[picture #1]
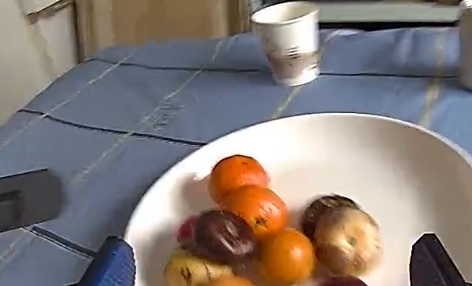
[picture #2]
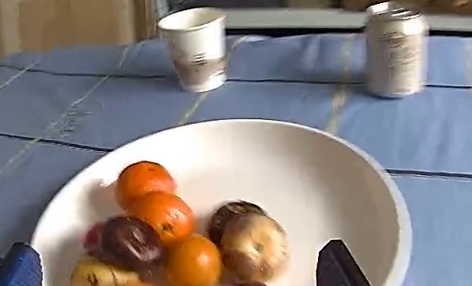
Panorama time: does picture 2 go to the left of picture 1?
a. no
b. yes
a
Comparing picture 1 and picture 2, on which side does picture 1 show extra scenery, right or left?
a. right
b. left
b
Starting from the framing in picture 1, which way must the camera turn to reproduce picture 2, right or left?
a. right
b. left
a
